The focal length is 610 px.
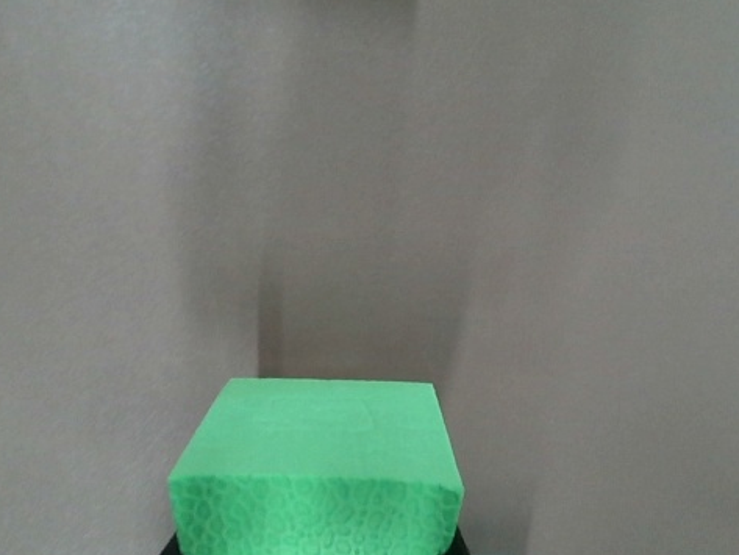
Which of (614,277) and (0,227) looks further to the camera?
(614,277)

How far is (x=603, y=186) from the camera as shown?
0.212 m

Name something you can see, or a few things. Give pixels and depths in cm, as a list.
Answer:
- green block (314, 526): 11.8 cm

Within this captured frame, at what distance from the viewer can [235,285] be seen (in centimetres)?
20.0

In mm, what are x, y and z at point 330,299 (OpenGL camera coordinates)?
(-13, -8, -206)

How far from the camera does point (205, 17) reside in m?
0.186

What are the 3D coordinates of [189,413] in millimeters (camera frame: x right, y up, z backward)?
(-62, -47, -205)

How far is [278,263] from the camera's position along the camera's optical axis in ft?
0.660

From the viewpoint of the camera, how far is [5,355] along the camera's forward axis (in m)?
0.193

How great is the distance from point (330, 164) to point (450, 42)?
0.180ft

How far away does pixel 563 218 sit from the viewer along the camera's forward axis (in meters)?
0.212

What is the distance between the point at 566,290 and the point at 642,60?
0.267ft

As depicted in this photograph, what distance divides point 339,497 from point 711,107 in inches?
7.40

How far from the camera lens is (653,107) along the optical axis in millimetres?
210

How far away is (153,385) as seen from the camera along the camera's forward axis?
0.202 meters

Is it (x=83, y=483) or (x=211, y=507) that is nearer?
(x=211, y=507)

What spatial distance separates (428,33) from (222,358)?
126mm
